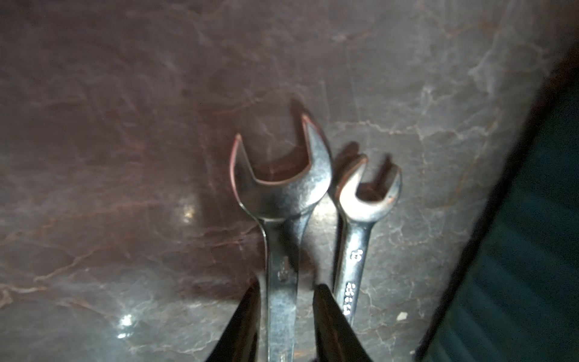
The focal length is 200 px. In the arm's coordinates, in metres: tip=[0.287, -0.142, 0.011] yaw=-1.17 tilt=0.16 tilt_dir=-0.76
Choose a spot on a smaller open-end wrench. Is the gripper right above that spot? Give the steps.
Smaller open-end wrench: at (360, 214)
Going straight down, the gripper lands at: (287, 294)
Gap right in the image ~ 0.029 m
Gap up in the image ~ 0.041 m
Image right, in the arm's axes = (cos(yaw), sin(yaw)) = (cos(-1.17), sin(-1.17)) = (0.390, -0.921)
Image up, in the arm's axes = (-sin(yaw), cos(yaw)) = (0.921, 0.390)
Move = gap right * image right + gap up * image up = 0.029 * (0.390, -0.921) + 0.041 * (0.921, 0.390) = (0.049, -0.011) m
Goal = tip + move = (0.287, -0.142) + (0.049, -0.011) = (0.336, -0.153) m
Length of the move = sqrt(0.049**2 + (-0.011)**2) = 0.050 m
Lined up (within 0.02 m)? 0.050 >= 0.02, so no
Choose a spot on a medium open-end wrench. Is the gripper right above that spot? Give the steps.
Medium open-end wrench: at (280, 202)
Going straight down, the gripper lands at: (287, 294)
Gap right in the image ~ -0.003 m
Gap up in the image ~ 0.049 m
Image right, in the arm's axes = (cos(yaw), sin(yaw)) = (cos(-1.17), sin(-1.17)) = (0.390, -0.921)
Image up, in the arm's axes = (-sin(yaw), cos(yaw)) = (0.921, 0.390)
Move = gap right * image right + gap up * image up = -0.003 * (0.390, -0.921) + 0.049 * (0.921, 0.390) = (0.044, 0.022) m
Goal = tip + move = (0.287, -0.142) + (0.044, 0.022) = (0.331, -0.120) m
Length of the move = sqrt(0.044**2 + 0.022**2) = 0.049 m
Lined up (within 0.02 m)? 0.049 >= 0.02, so no
